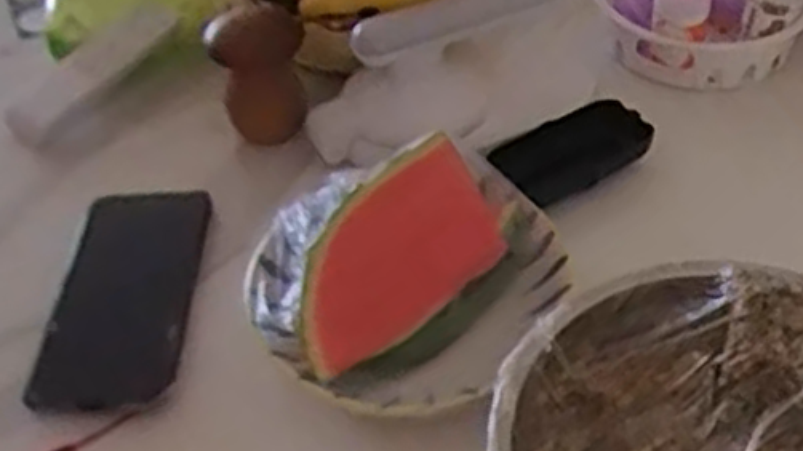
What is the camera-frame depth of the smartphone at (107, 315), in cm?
59.1
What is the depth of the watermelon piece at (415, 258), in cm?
55.7
